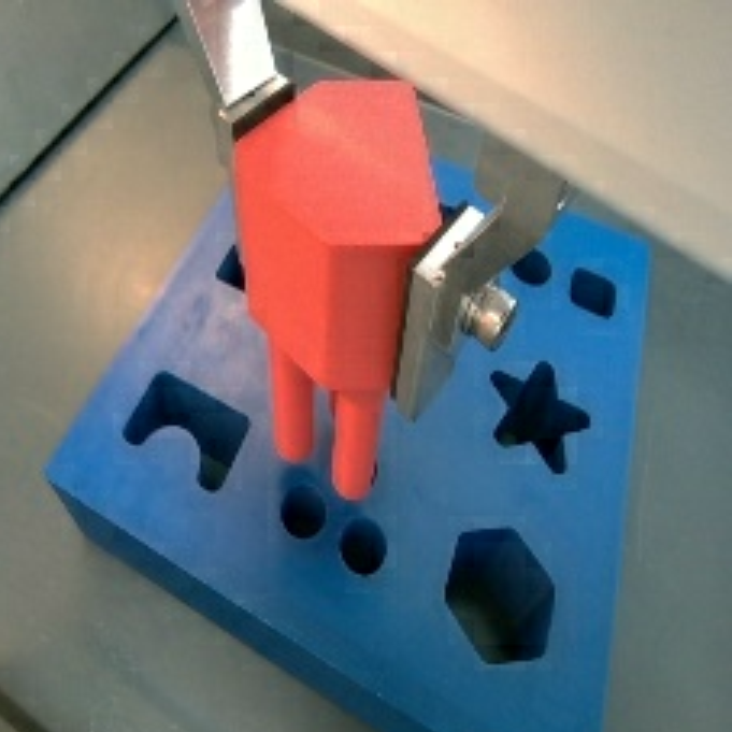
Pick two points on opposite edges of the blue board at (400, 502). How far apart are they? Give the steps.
Actual size ≈ 23.9 cm
Edges: (49, 466), (620, 526)
Size in the image = √((620 - 49)² + (526 - 466)²) = 574 px
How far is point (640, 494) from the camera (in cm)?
26.7
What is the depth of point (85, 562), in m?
0.249
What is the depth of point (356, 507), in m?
0.207
